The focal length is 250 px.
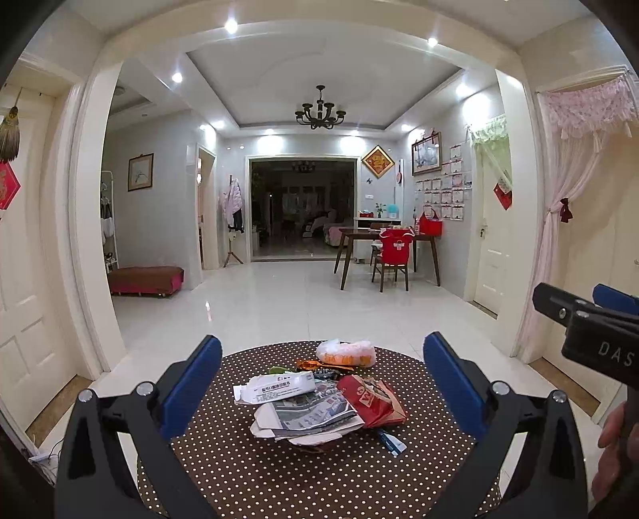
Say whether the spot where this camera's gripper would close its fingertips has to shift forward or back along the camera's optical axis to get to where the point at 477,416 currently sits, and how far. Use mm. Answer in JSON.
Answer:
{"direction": "back", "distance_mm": 69}

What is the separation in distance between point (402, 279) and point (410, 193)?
163.6cm

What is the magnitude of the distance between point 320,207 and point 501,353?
4697 mm

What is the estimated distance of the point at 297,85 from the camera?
254.5cm

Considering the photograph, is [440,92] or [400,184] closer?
[440,92]

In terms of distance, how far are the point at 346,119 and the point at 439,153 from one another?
1805 mm

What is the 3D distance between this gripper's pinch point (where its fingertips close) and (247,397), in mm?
237

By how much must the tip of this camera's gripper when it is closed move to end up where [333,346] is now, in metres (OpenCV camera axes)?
(0.026, 0.130, 0.361)

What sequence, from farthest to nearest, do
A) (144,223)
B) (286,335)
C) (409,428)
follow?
(144,223)
(286,335)
(409,428)

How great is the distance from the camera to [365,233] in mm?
3207

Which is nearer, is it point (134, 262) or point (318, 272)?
point (134, 262)

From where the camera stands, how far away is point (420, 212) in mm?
3813

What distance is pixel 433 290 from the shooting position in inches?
125.44

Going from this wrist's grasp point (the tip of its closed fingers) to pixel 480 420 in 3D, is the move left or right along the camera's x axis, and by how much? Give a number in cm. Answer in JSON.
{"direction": "right", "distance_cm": 5.4}

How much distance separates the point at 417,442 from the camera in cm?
27.1

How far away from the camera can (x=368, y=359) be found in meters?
0.460

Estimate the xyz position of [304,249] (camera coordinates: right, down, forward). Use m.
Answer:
(-0.371, -0.397, 5.447)

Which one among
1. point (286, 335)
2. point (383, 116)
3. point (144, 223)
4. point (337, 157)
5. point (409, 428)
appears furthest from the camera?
point (337, 157)

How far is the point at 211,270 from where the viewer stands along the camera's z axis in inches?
160.08

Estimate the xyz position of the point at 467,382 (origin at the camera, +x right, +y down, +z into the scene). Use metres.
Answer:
(0.055, 0.043, 0.073)

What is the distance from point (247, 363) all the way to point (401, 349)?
1598mm

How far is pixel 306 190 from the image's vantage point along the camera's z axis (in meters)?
5.347

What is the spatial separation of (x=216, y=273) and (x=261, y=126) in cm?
273.9

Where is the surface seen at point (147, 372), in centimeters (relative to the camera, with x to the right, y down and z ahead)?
(-121.9, 74.2, 129.7)

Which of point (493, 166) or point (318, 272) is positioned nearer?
point (493, 166)

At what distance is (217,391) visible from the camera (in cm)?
38.3

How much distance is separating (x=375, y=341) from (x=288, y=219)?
13.434 ft
